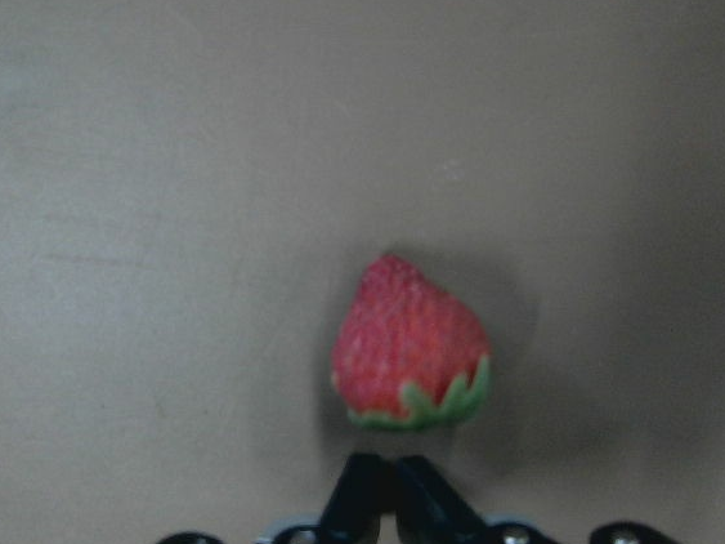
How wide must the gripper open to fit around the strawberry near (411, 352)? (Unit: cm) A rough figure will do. ~3 centimetres
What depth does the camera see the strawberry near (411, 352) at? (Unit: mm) ~124 millimetres
